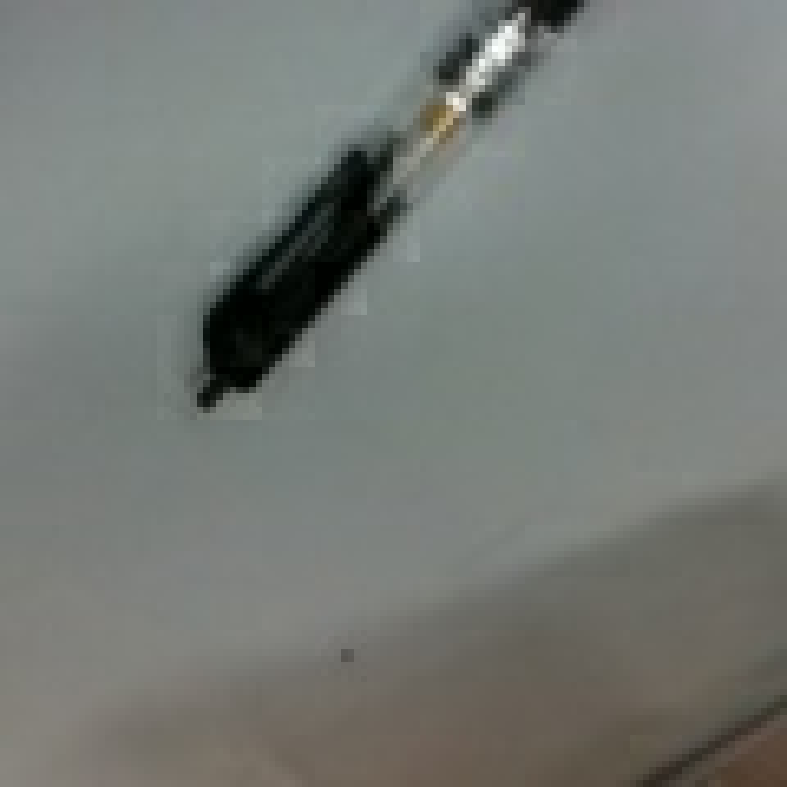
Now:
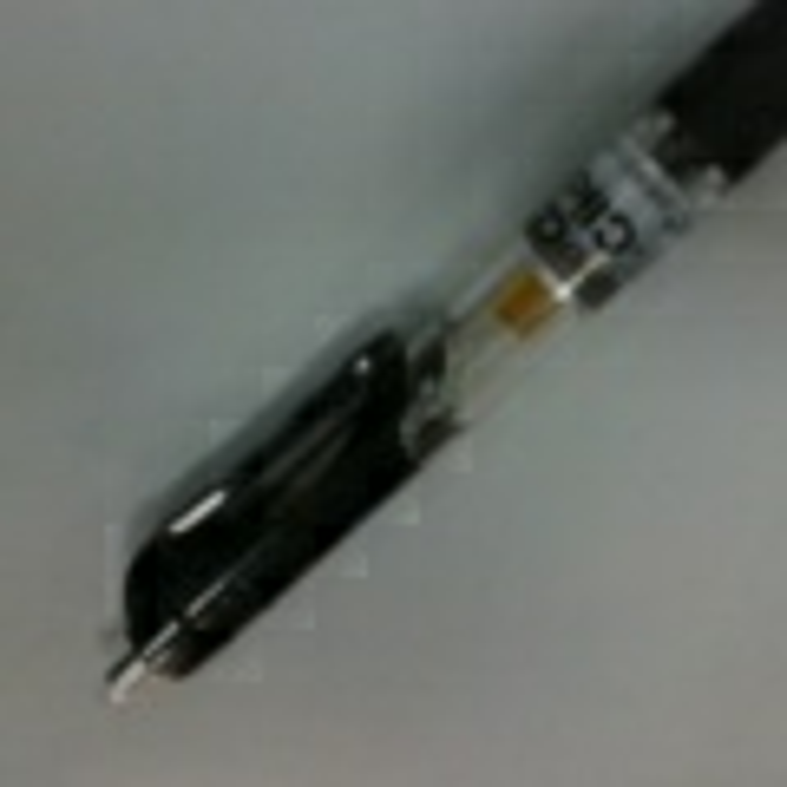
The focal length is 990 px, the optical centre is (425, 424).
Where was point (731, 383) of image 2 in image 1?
[577, 171]
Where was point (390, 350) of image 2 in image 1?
[358, 158]
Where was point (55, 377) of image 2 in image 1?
[149, 199]
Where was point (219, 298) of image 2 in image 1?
[250, 137]
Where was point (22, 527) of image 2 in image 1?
[132, 306]
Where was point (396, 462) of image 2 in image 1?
[370, 229]
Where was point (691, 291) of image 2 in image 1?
[546, 110]
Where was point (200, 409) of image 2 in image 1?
[242, 215]
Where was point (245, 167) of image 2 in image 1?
[262, 48]
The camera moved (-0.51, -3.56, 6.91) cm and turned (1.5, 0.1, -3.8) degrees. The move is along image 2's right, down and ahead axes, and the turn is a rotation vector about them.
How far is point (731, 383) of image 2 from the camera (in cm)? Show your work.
Same point in image 1: (577, 171)
Lens distortion: small
With the camera's turn undone = (577, 171) rotated by (-1.5, -0.1, 3.8) degrees = (590, 209)
Parallax in y = 209 - 383 = -174 px
Pixels from centre = 209 - 424 = -215 px
Depth = (focal length * move down - pixels from centre * move ahead) / parallax = (990 * (-3.56) - (-215) * 6.91) / (-174) = (-3524.4 - (-1485.65)) / (-174) = -2038.75 / (-174) = 11.7 cm
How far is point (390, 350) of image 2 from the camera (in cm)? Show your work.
Same point in image 1: (358, 158)
Lens distortion: small
With the camera's turn undone = (358, 158) rotated by (-1.5, -0.1, 3.8) degrees = (374, 182)
Parallax in y = 182 - 350 = -168 px
Pixels from centre = 182 - 424 = -242 px
Depth = (focal length * move down - pixels from centre * move ahead) / parallax = (990 * (-3.56) - (-242) * 6.91) / (-168) = (-3524.4 - (-1672.22)) / (-168) = -1852.18 / (-168) = 11.0 cm
